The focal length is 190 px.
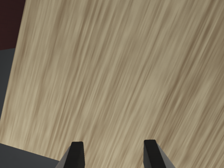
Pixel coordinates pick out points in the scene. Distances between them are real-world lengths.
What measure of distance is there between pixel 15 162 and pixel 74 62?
126.6 centimetres

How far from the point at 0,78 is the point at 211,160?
1.142 metres

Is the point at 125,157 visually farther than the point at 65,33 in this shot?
Yes

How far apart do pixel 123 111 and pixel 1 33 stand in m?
0.697

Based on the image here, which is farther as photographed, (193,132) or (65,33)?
(193,132)

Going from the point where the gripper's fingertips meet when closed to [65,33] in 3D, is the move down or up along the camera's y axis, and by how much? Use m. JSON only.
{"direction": "up", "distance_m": 0.102}

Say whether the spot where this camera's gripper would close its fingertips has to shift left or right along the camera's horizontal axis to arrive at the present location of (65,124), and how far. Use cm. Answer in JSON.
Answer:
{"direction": "left", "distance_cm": 6.8}

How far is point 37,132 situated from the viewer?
27.9 cm

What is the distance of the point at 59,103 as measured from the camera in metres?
0.267

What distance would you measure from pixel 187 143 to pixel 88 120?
0.150 metres

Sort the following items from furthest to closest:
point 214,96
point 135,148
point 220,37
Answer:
1. point 135,148
2. point 214,96
3. point 220,37

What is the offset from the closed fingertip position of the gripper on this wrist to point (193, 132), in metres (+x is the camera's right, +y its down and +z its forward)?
(0.117, 0.033, 0.171)

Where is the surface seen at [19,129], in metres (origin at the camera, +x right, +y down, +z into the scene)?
(-0.135, 0.066, 0.278)

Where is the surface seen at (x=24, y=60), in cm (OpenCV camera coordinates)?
(-11.6, -3.2, 25.2)

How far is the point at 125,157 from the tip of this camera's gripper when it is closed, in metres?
0.198

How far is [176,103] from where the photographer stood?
0.265m

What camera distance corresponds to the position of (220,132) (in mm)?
276

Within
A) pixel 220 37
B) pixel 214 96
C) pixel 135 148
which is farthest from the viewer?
pixel 135 148

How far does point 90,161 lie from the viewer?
29.1 cm

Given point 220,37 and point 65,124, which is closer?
point 220,37

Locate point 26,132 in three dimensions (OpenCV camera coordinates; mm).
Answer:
(-126, 72, 280)

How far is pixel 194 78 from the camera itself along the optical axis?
25.6cm

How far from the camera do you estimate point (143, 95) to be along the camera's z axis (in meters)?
0.263

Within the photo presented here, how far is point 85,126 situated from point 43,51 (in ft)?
0.395

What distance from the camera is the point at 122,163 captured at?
0.291m

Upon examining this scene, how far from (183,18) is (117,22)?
83 millimetres

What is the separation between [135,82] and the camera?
25.8 cm
